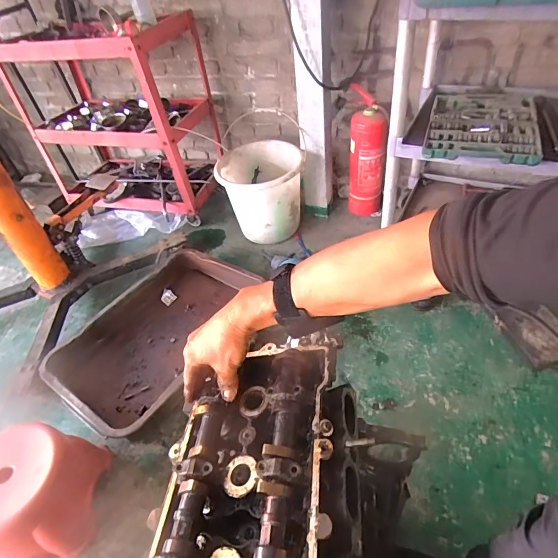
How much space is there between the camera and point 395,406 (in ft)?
3.197

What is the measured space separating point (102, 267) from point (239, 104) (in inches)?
32.51

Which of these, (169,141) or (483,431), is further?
(169,141)

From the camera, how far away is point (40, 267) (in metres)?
1.212

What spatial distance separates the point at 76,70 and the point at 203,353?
5.419 ft

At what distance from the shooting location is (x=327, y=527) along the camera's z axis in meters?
0.341

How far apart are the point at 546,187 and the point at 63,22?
5.747 ft

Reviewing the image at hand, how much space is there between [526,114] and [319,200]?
0.708m

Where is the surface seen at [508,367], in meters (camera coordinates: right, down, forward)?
(0.626, 0.241, 1.014)

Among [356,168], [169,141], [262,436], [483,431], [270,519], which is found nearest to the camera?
[270,519]

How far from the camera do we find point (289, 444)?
0.394 m

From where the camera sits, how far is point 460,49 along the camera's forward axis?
1.204 m

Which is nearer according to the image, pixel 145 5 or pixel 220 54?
pixel 145 5

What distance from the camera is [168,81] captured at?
1479 millimetres

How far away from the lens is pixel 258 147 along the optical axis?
1.421 m

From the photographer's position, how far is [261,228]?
140.0 cm

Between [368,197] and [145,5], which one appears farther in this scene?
[368,197]

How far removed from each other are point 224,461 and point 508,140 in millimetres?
1019

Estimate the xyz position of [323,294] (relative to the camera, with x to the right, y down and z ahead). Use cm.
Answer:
(4.0, 1.4, 34.0)

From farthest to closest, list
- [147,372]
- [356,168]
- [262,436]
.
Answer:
[356,168] → [147,372] → [262,436]

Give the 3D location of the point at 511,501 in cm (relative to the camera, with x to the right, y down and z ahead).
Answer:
(49.6, 47.5, 79.3)

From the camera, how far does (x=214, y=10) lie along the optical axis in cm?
124.3

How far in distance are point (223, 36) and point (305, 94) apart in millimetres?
392
